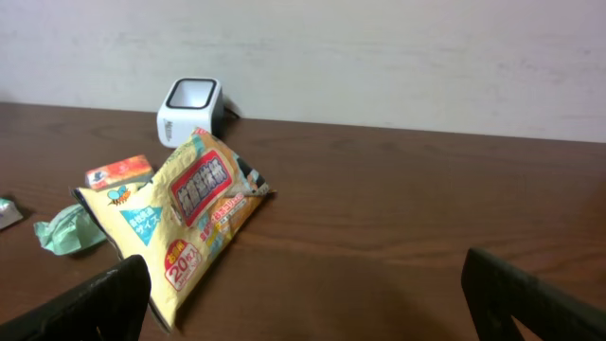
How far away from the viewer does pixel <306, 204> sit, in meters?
0.394
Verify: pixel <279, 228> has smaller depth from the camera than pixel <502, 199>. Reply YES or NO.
YES
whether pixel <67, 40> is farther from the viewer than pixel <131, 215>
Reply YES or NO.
YES
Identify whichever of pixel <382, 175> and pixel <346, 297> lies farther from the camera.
pixel <382, 175>
